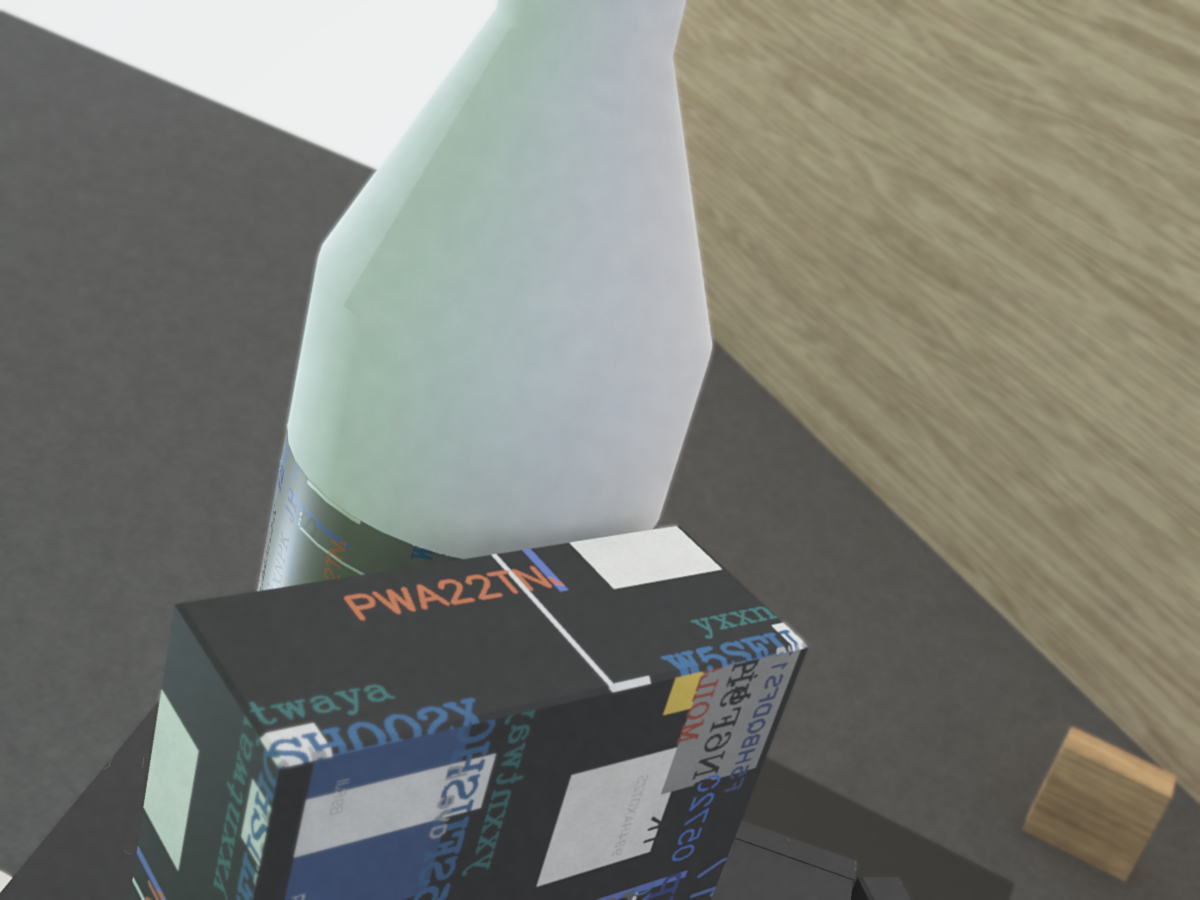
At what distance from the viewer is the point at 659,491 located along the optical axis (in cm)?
30.0

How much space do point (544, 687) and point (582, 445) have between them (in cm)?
5.2

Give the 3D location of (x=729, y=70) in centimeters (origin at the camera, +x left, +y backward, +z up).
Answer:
(-38.2, -467.2, 112.0)

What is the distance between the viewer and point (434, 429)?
0.272 m

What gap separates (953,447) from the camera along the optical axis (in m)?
3.892

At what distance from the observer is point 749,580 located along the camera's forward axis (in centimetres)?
360.8

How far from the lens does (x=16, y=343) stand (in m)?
3.706

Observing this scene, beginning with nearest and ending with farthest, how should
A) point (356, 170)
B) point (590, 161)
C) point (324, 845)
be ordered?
point (324, 845) → point (590, 161) → point (356, 170)

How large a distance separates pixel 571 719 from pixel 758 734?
0.046m

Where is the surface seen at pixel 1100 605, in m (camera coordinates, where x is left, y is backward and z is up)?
(-1.107, -3.501, -0.344)

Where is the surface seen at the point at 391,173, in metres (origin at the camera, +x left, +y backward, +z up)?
(0.037, -0.278, 0.049)

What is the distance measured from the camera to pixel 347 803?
0.222m

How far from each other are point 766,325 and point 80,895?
4.226 meters

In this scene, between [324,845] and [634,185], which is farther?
[634,185]

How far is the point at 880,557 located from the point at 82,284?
2.129m

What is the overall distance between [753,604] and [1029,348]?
353.7 cm

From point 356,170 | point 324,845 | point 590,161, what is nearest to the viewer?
point 324,845

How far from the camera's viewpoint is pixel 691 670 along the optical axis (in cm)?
25.3

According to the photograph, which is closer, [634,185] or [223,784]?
[223,784]

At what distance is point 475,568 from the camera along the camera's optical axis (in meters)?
0.262

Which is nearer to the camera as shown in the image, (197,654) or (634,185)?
(197,654)

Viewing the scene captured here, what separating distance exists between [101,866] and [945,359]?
3660 mm

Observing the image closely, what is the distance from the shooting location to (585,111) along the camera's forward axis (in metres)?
0.263
